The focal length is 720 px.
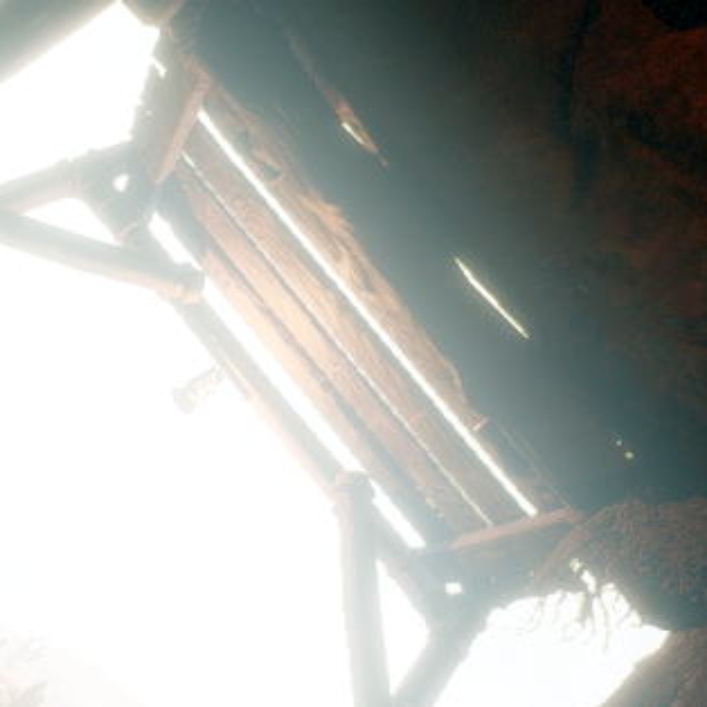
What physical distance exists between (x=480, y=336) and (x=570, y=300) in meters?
0.44

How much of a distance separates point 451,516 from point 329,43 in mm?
3455

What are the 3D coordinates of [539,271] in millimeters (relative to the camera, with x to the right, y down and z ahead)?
(836, -391, 3553)

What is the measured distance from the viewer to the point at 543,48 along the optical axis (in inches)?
117

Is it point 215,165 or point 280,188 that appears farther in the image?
point 215,165

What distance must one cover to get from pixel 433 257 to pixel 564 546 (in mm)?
1496

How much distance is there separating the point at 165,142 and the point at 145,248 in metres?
1.01

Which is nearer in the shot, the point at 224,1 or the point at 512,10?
the point at 512,10

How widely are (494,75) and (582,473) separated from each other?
74.7 inches

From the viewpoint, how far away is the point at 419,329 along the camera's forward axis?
380cm

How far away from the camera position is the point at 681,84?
277cm

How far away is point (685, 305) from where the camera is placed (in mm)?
3191

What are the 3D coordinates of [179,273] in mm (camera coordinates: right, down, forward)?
(-1407, -637, 5538)

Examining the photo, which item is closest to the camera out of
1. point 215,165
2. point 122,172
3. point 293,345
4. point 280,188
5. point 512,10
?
point 512,10

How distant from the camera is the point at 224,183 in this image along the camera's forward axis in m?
5.10

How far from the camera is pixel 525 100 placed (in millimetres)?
3122

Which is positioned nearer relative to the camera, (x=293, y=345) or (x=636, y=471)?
(x=636, y=471)

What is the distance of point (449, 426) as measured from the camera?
5011mm

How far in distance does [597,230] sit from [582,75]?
659mm

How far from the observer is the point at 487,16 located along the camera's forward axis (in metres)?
3.04

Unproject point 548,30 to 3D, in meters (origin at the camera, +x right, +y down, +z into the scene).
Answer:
(0.72, -1.25, 2.92)

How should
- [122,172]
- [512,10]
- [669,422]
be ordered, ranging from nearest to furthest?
[512,10] → [669,422] → [122,172]

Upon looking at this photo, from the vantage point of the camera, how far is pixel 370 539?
5458mm
